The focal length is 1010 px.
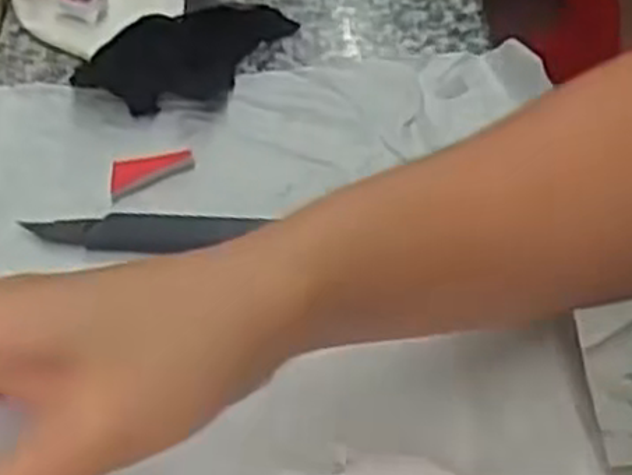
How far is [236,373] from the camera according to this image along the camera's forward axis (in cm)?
24.9

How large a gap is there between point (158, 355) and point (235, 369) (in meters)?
0.02

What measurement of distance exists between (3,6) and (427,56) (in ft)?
0.69

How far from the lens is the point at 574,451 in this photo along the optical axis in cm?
31.9

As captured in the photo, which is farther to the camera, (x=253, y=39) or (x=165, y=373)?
(x=253, y=39)

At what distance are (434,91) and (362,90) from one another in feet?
0.10

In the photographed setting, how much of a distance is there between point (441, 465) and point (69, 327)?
0.13 m

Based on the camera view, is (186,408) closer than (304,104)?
Yes

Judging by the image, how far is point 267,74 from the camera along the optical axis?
45.2 centimetres

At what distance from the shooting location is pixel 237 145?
42.2cm

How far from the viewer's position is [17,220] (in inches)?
15.84

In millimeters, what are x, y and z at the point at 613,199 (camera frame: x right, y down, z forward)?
(90, -12, 301)

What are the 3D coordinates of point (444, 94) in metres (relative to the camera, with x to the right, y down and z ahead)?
(0.055, -0.061, 0.427)

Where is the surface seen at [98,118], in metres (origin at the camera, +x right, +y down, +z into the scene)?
(-0.093, -0.052, 0.442)

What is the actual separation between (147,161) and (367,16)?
0.429ft

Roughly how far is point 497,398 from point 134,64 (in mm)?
212

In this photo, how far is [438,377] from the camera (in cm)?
34.0

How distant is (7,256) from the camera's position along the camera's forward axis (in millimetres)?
399

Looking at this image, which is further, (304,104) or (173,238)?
(304,104)

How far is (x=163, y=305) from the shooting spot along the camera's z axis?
0.24 meters

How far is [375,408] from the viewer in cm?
32.9

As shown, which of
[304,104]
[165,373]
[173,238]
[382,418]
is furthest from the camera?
[304,104]

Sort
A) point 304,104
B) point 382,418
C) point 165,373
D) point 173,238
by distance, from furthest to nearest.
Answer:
1. point 304,104
2. point 173,238
3. point 382,418
4. point 165,373
